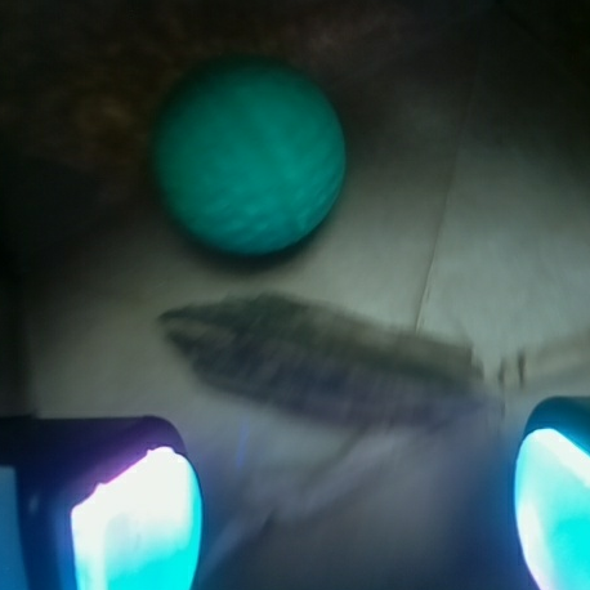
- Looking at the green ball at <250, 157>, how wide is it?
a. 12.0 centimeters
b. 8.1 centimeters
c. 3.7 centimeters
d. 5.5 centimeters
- c. 3.7 centimeters
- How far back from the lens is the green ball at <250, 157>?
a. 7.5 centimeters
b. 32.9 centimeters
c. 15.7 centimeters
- a. 7.5 centimeters
